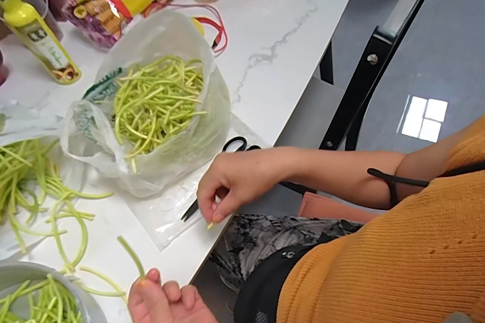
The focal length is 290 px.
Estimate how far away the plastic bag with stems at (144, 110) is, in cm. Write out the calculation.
Endpoints: (204, 36), (107, 179)
Actual size ≈ 28.4 cm
Size in the image = √((204 - 107)² + (179 - 36)²) = 173 px
Depth = focal length · actual size / size in the image = 290 · 28.4 / 173 = 47.6 cm
